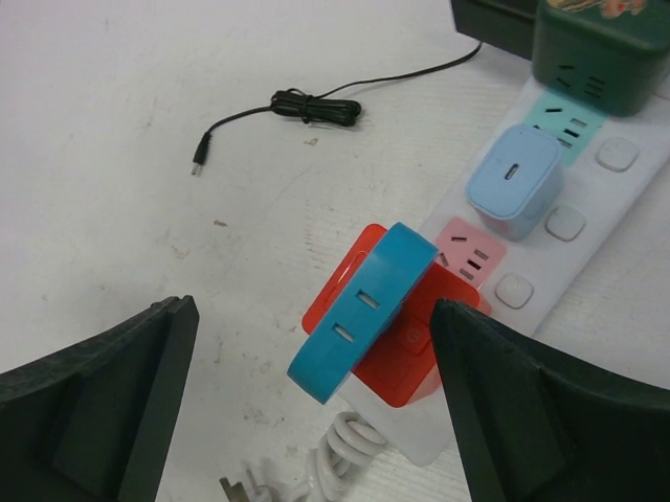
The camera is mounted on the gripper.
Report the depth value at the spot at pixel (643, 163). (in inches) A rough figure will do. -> 9
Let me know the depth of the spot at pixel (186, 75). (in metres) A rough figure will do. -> 0.38
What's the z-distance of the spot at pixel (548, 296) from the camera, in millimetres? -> 226
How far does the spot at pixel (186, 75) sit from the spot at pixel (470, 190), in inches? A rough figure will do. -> 11
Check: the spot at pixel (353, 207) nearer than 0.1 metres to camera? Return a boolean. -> false
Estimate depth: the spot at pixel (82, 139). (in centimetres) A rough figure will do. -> 42
